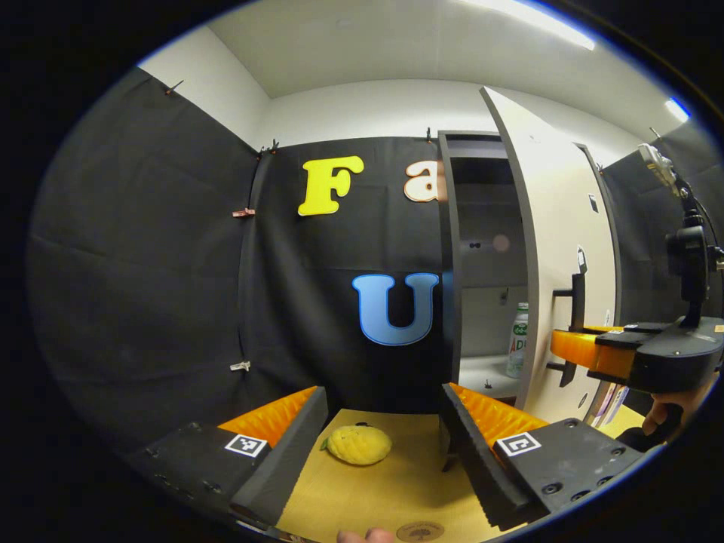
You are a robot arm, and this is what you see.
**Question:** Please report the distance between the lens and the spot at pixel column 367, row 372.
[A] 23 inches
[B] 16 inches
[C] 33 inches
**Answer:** [C]

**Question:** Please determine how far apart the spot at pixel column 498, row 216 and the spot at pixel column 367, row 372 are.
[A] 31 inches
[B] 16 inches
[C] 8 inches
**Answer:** [A]

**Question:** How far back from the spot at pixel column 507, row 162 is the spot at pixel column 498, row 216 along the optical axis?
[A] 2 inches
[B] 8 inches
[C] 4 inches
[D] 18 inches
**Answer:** [B]

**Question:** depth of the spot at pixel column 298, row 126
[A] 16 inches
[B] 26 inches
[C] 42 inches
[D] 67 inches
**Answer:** [C]

